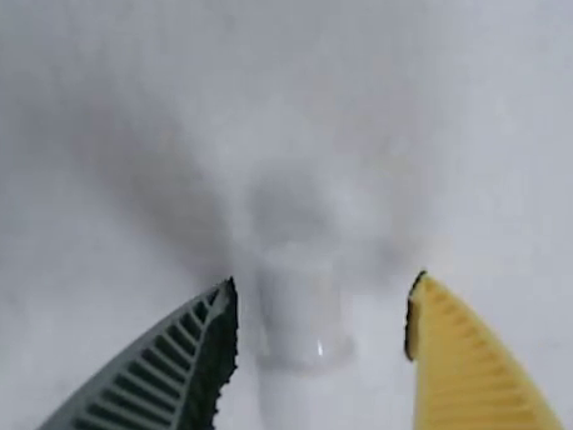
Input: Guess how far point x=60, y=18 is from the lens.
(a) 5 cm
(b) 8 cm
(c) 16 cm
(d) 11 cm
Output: (d) 11 cm
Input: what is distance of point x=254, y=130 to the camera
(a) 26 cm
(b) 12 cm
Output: (b) 12 cm
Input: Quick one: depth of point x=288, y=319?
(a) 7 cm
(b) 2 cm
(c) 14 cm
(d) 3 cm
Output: (c) 14 cm
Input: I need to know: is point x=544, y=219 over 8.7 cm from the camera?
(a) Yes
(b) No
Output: (a) Yes
